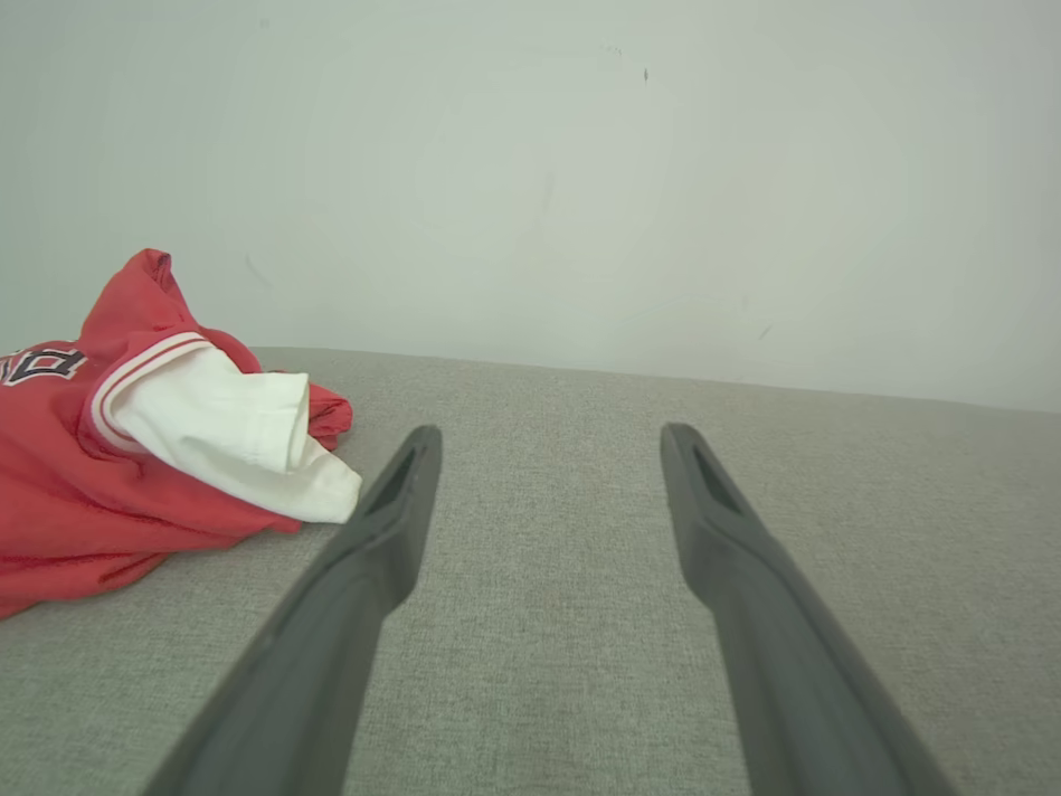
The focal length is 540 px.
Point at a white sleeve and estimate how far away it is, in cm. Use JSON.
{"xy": [217, 420], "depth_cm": 23.4}
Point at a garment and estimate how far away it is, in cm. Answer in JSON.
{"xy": [44, 515], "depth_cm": 21.3}
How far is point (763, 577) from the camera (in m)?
0.072
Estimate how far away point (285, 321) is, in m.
0.632
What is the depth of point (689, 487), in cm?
8.9
